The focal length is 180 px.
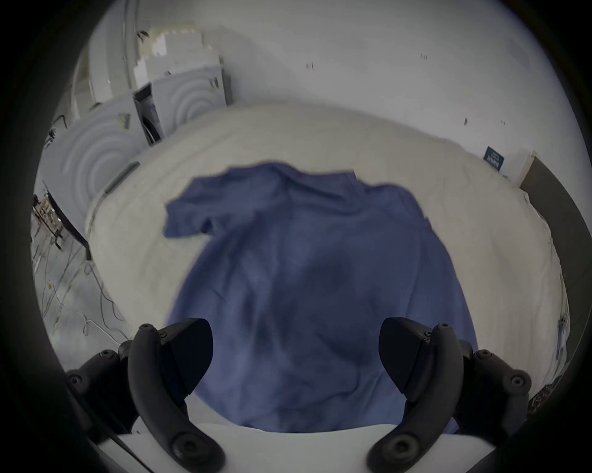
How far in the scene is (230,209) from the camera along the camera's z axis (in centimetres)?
25.2

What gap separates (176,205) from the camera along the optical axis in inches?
9.44

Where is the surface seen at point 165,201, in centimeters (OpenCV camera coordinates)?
(-25.8, -7.0, 27.6)

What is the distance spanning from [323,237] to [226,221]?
131mm

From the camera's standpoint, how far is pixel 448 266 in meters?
0.187

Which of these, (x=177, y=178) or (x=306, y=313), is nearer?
(x=306, y=313)

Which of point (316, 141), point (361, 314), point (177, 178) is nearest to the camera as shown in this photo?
point (361, 314)

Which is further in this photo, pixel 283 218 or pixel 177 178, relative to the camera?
pixel 177 178

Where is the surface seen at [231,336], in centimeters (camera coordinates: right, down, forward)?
(-6.4, 9.7, 14.5)

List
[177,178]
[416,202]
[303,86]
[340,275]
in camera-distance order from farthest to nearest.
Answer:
[303,86] > [177,178] > [416,202] > [340,275]

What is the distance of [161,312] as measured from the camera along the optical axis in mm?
157

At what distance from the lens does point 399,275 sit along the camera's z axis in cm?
18.3

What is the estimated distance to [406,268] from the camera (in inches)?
7.44

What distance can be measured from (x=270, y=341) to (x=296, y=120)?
0.652 m

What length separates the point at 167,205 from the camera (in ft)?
0.816

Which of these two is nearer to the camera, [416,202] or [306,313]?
[306,313]

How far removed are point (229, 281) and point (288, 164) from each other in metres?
0.251

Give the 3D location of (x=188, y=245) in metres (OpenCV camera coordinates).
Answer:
(-0.151, 0.012, 0.215)

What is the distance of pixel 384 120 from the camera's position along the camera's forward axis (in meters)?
0.665

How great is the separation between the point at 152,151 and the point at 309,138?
62.4 cm

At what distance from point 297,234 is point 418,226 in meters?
0.191

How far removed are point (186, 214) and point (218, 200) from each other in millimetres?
58

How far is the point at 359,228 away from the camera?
228 millimetres
